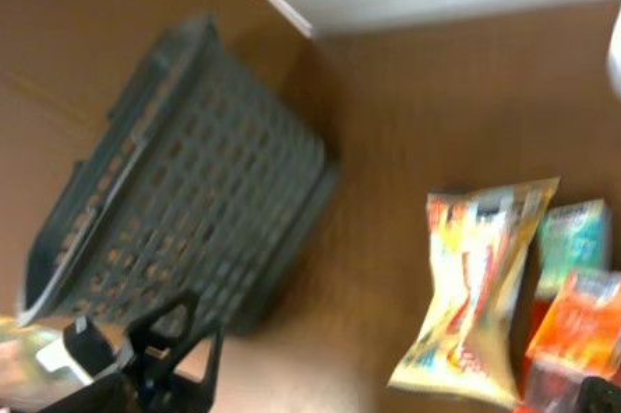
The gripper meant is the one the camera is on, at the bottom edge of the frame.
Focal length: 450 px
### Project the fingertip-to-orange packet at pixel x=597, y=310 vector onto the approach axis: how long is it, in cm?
19.2

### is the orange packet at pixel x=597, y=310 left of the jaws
No

